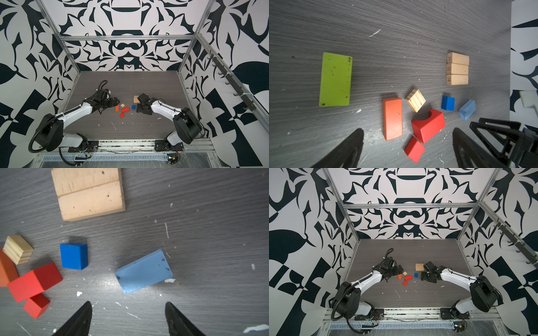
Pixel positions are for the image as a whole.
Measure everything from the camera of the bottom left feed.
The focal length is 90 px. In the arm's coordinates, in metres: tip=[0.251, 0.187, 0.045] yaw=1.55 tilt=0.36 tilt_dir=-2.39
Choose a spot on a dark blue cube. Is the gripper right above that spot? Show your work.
Dark blue cube: pixel (74, 256)
Where the gripper would land: (133, 294)
Error right in the picture ~ -0.074 m
Error up in the picture ~ 0.039 m
Picture right, in the arm's axes = (cos(yaw), sin(yaw)) = (cos(1.55), sin(1.55)) = (0.021, 1.000)
Picture up, in the arm's axes = (-sin(yaw), cos(yaw)) = (-1.000, 0.021)
Move = error right * picture right + error up * picture up = -0.074 * (0.021, 1.000) + 0.039 * (-1.000, 0.021) = (-0.041, -0.073) m
New position = tip + move = (0.251, 0.187) + (-0.041, -0.073) = (0.210, 0.114) m
Distance to move = sqrt((-0.041)**2 + (-0.073)**2) = 0.084 m
Lined up (within 0.02 m)? 0.084 >= 0.02, so no
